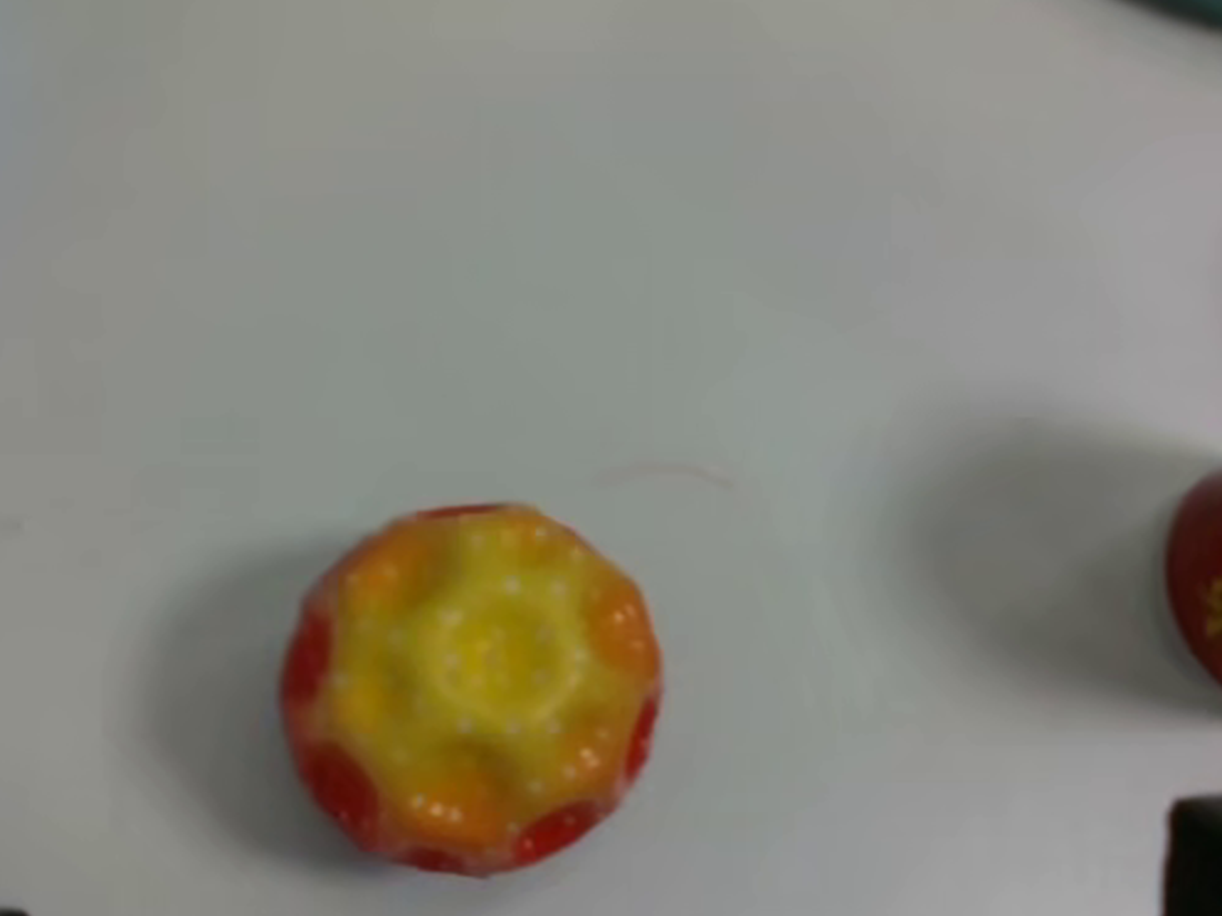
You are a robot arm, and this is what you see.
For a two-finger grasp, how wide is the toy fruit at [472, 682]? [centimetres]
6.7

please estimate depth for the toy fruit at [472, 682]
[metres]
0.240

